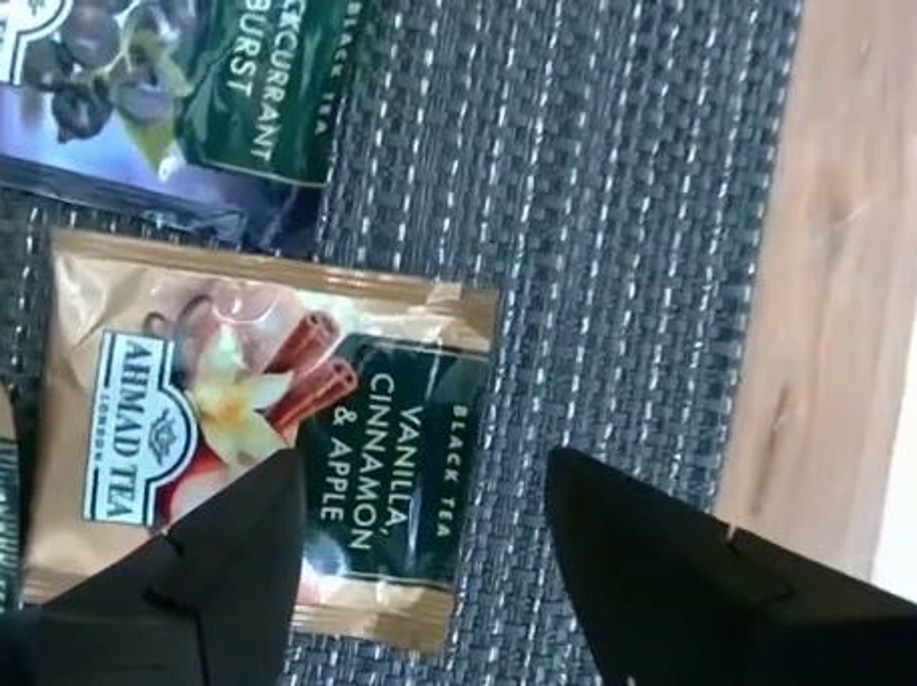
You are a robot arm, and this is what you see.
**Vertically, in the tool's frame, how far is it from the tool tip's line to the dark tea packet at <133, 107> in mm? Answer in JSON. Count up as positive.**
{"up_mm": 58}

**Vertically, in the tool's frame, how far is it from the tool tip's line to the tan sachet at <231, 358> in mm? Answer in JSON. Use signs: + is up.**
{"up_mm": 16}

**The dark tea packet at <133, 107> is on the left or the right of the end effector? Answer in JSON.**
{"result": "left"}

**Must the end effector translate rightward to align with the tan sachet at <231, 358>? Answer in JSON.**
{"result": false}

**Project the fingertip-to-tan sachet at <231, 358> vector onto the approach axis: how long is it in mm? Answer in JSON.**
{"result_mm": 12}

